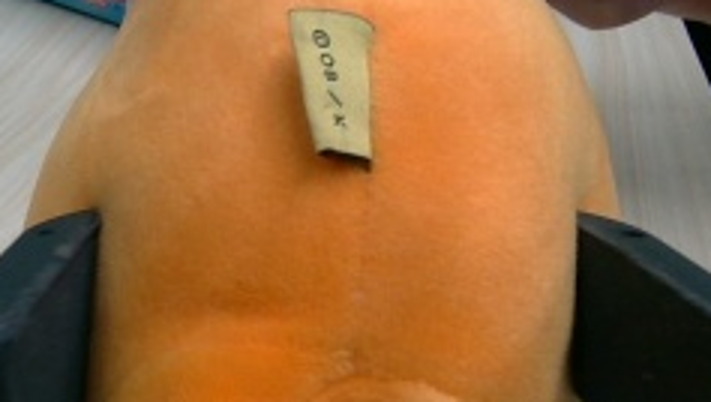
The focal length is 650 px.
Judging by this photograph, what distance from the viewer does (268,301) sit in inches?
2.85

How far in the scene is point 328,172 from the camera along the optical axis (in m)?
0.075

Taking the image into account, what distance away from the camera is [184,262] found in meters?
0.074

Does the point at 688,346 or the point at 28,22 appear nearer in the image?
the point at 688,346

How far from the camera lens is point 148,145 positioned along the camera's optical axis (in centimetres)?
7.9

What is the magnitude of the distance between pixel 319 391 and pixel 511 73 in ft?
0.148

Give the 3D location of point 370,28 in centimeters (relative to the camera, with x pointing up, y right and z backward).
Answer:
(2.1, 0.2, -8.0)

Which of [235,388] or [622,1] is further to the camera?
[622,1]

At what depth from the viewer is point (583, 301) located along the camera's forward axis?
0.091 meters

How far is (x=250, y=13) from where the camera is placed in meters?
0.083

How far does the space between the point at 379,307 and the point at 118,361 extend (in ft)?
0.106

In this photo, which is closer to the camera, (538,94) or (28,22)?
(538,94)

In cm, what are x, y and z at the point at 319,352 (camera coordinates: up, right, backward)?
(-1.7, -0.4, -7.2)

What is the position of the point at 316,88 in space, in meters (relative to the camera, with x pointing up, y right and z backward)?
(0.013, -0.005, -0.075)

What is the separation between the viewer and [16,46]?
27.8 cm

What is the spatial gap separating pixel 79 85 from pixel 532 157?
232 millimetres

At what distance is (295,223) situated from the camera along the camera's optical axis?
73 mm

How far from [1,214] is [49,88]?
0.078 metres

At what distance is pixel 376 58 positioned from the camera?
0.260 feet

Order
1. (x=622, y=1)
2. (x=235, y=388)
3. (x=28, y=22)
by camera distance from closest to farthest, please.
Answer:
(x=235, y=388), (x=622, y=1), (x=28, y=22)

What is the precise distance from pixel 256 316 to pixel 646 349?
4.6cm

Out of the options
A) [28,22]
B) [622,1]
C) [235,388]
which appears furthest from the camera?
[28,22]
